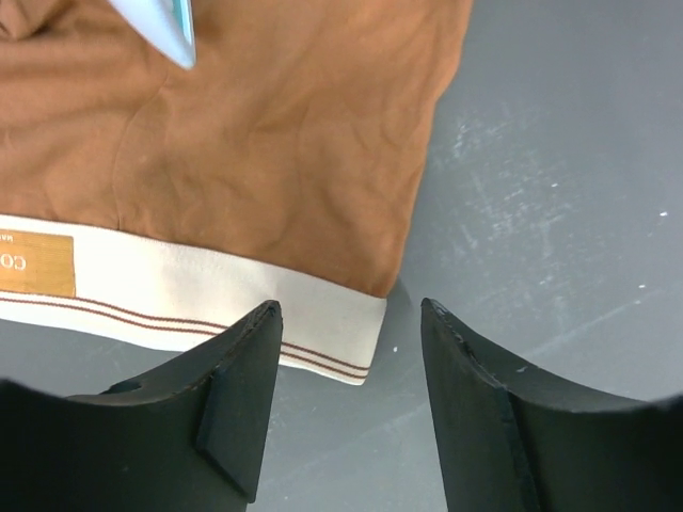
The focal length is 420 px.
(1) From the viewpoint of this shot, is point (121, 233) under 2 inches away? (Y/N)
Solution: N
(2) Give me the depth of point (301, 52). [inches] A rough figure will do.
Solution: 5 inches
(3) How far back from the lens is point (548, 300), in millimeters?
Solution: 164 millimeters
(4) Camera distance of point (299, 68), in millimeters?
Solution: 139 millimeters
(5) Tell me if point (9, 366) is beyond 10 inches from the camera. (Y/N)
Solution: N
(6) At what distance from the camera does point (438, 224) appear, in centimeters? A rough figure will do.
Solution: 16 centimeters
